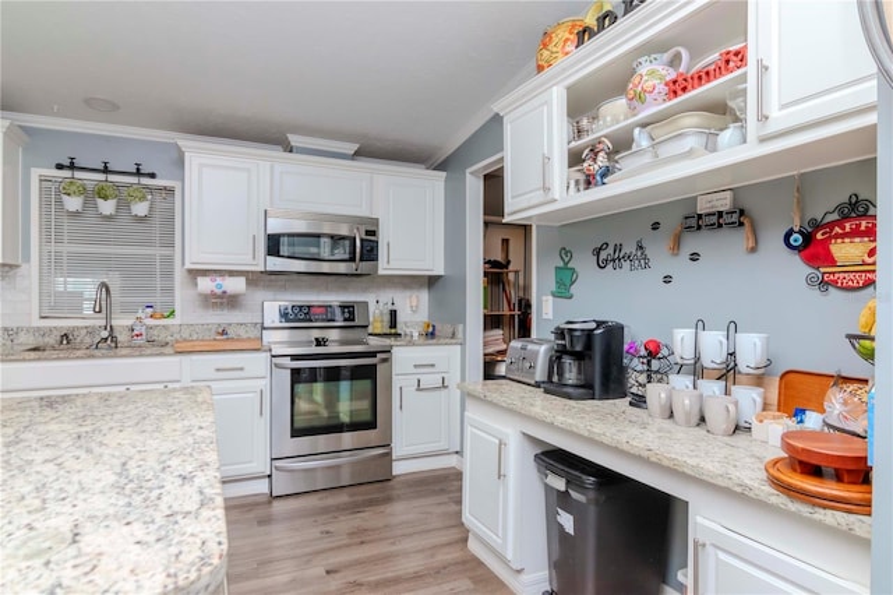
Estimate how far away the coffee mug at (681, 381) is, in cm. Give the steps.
Edges: (668, 381), (694, 381)
True size ≈ 9.6 cm
Size in the image = 694 - 668 = 26 px
Focal length ≈ 480 px
Distance = focal length × true size / size in the image = 480 × 9.6 / 26 = 177.2 cm
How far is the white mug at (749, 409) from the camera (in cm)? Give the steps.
Edges: (745, 385), (745, 428)
True size ≈ 13.5 cm
Size in the image = 428 - 385 = 43 px
Distance = focal length × true size / size in the image = 480 × 13.5 / 43 = 150.7 cm
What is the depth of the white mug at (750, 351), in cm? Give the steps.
Edges: (752, 332), (752, 374)
True size ≈ 13.1 cm
Size in the image = 374 - 332 = 42 px
Distance = focal length × true size / size in the image = 480 × 13.1 / 42 = 149.7 cm
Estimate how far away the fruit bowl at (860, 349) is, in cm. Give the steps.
Edges: (870, 335), (870, 364)
True size ≈ 6.9 cm
Size in the image = 364 - 335 = 29 px
Distance = focal length × true size / size in the image = 480 × 6.9 / 29 = 114.2 cm
